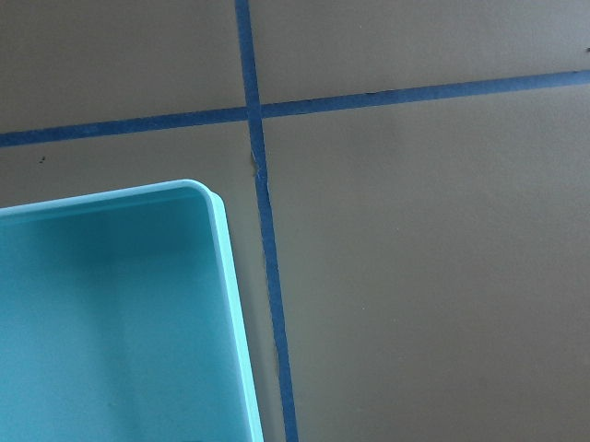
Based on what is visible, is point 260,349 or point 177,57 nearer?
point 177,57

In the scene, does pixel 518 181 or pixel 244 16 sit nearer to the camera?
pixel 244 16

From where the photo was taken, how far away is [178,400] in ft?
1.108

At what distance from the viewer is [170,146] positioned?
323mm

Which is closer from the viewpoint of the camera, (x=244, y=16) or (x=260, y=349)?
(x=244, y=16)

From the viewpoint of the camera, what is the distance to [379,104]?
32.6 cm

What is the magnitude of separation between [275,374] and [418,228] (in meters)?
0.164

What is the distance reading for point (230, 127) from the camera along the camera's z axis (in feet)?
1.060

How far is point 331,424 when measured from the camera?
1.152 ft

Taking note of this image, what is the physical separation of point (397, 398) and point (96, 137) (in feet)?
1.034

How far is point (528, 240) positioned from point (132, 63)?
337 mm

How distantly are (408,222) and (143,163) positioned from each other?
0.210m

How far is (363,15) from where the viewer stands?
319mm

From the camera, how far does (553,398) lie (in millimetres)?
357

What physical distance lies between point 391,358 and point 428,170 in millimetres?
155

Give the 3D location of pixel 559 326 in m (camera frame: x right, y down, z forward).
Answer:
(0.217, 0.088, 0.351)

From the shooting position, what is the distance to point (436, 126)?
0.330 metres

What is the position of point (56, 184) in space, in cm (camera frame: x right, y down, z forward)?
(-18.1, -2.6, 32.1)

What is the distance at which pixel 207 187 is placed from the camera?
327 mm

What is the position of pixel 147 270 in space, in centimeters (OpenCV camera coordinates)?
(-11.4, 3.9, 32.7)

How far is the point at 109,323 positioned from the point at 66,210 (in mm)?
92
